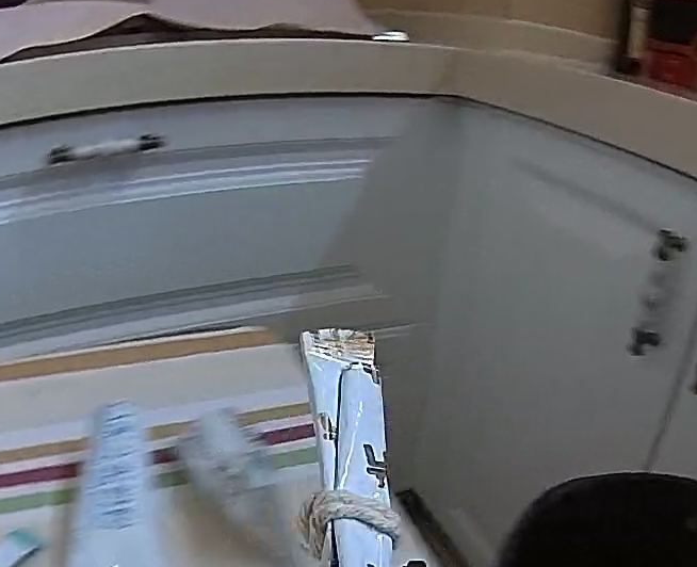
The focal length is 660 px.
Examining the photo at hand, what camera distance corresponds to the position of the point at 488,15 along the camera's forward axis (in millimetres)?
886

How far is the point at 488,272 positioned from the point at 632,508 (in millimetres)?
413

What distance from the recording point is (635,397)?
0.586 meters

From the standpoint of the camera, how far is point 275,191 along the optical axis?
74.9 cm

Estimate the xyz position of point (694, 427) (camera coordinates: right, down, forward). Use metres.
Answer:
(0.312, 0.116, 0.518)

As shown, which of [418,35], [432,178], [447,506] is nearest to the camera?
[432,178]

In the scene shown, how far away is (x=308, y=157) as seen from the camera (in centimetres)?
75.1

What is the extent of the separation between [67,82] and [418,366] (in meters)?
0.612

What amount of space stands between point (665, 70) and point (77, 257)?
0.887m

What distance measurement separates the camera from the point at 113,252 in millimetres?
693

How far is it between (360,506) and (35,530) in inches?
8.13

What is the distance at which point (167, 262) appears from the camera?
727 mm

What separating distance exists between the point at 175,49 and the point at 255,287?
1.000ft

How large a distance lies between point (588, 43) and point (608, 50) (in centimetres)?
4.1

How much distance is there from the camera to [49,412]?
0.341 meters

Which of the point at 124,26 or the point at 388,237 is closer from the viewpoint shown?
the point at 124,26

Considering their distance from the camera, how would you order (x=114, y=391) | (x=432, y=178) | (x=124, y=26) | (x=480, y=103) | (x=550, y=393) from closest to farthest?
(x=114, y=391) < (x=124, y=26) < (x=550, y=393) < (x=480, y=103) < (x=432, y=178)

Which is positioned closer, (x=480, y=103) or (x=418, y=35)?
(x=480, y=103)

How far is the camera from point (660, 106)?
19.37 inches

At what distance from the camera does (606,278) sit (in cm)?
61.0

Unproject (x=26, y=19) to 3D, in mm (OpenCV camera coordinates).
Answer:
(-358, -321, 642)

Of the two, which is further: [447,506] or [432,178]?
[447,506]

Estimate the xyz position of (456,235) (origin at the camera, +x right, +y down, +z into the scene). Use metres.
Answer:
(0.139, -0.065, 0.845)
